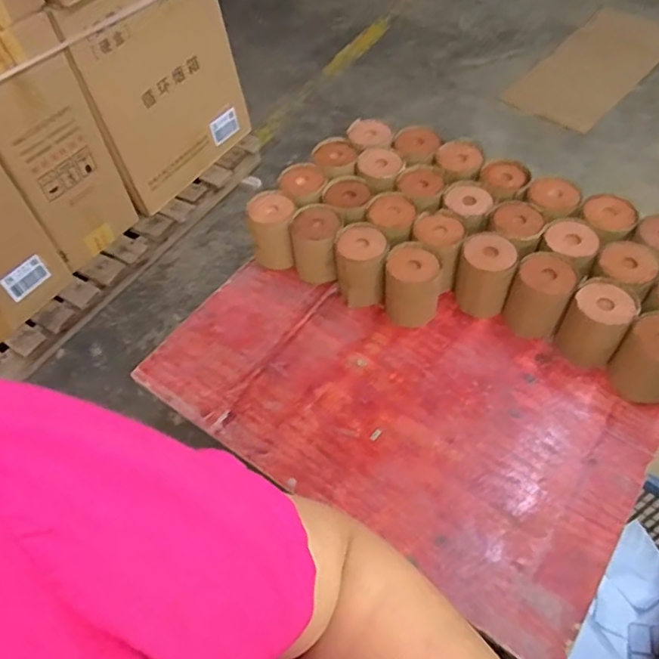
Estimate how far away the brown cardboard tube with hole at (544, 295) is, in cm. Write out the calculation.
Edges: (558, 255), (518, 335)
True size: about 13.5 cm
Size in pixels = sqrt((558 - 518)^2 + (335 - 255)^2) = 89 px
Focal length: about 560 px
Distance = focal length * true size / size in pixels = 560 * 13.5 / 89 = 84.9 cm
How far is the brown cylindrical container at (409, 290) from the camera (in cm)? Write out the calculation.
Edges: (412, 242), (412, 328)
True size: about 13.5 cm
Size in pixels = 328 - 242 = 86 px
Distance = focal length * true size / size in pixels = 560 * 13.5 / 86 = 87.9 cm
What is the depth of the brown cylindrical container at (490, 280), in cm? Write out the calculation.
Edges: (486, 232), (486, 318)
True size: about 13.6 cm
Size in pixels = 318 - 232 = 86 px
Distance = focal length * true size / size in pixels = 560 * 13.6 / 86 = 88.6 cm
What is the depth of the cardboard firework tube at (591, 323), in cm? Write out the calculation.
Edges: (617, 285), (570, 362)
True size: about 13.1 cm
Size in pixels = sqrt((617 - 570)^2 + (362 - 285)^2) = 90 px
Distance = focal length * true size / size in pixels = 560 * 13.1 / 90 = 81.5 cm
